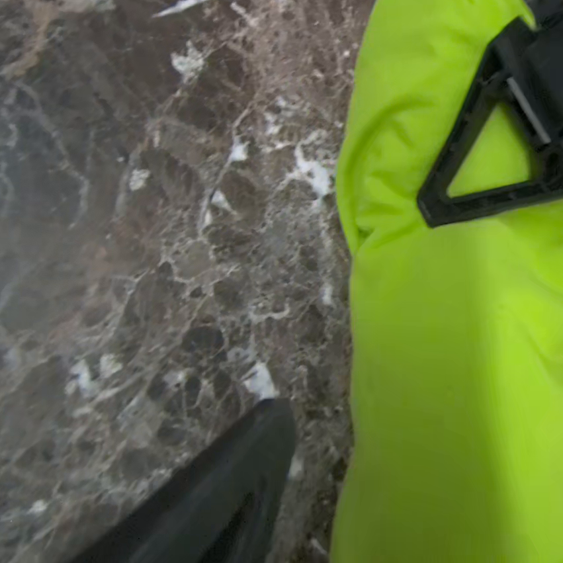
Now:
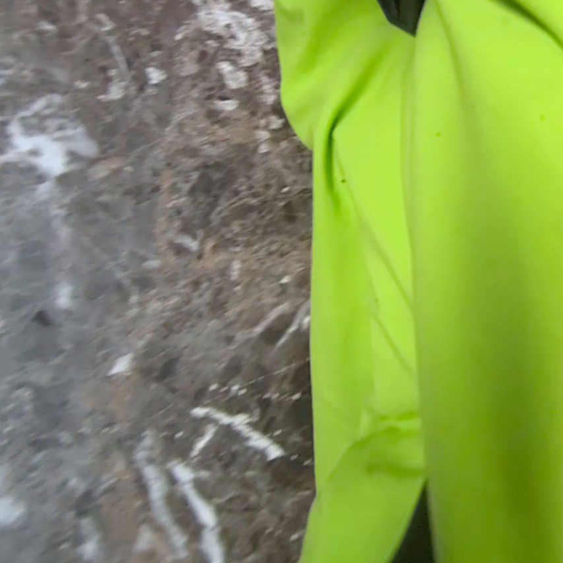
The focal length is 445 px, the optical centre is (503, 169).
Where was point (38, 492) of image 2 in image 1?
[311, 455]
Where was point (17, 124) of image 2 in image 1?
[300, 149]
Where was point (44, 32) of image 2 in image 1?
[316, 78]
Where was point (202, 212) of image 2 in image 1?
hidden
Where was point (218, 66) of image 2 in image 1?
hidden
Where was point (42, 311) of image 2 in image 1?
[314, 305]
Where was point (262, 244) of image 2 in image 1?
hidden
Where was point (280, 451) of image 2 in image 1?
hidden
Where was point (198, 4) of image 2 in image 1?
hidden
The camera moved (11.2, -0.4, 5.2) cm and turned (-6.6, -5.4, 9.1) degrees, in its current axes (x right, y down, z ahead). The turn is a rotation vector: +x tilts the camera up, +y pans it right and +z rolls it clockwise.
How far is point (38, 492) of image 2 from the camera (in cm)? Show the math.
In image 1: (311, 455)
Lens distortion: small, but non-square pixels can throw off triangulation
Estimated depth: about 15.0 cm
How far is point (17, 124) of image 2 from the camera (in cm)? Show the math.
In image 1: (300, 149)
Lens distortion: small
With the camera's turn undone = (300, 149) rotated by (6.6, 5.4, -9.1) degrees = (343, 127)
Disparity in x = 343 - 17 = 326 px
Pixels from centre = 343 - 503 = -160 px
Depth = (focal length * move right - pixels from centre * move ahead) / disparity = (445 * 11.2 - (-160) * 5.2) / 326 = (4984 - (-832)) / 326 = 5816 / 326 = 17.8 cm
